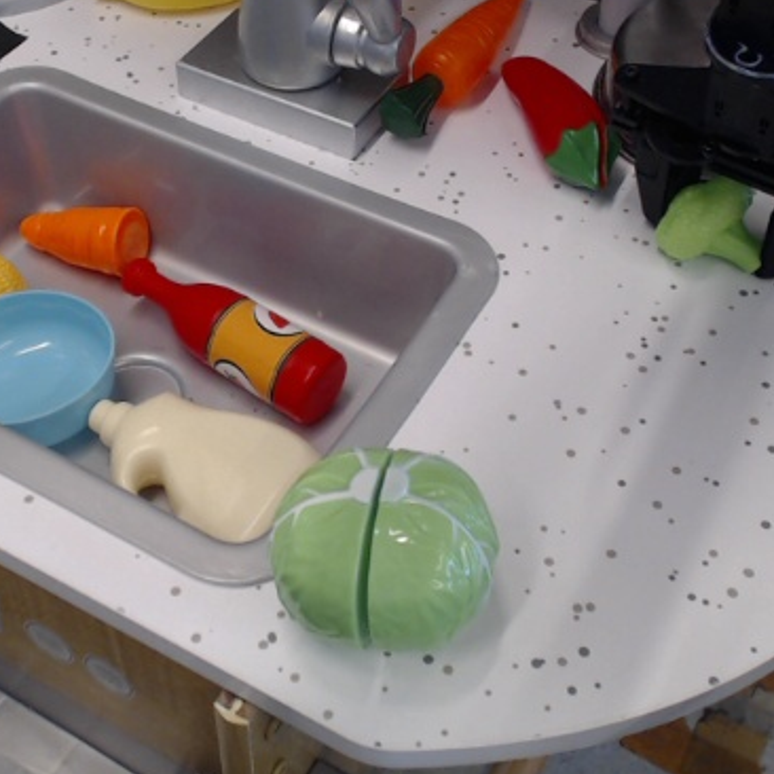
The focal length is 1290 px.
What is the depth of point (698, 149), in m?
0.47
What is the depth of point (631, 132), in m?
0.49
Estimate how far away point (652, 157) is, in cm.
47.7
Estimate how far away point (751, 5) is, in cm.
40.1
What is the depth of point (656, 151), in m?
0.47
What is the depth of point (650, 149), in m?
0.47
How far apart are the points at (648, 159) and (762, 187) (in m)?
0.04
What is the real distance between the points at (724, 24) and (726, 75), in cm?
1.9
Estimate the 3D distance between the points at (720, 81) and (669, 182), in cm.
6.2
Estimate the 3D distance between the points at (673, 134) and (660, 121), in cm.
0.7
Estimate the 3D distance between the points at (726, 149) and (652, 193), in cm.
4.7
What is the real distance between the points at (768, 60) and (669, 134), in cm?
6.7
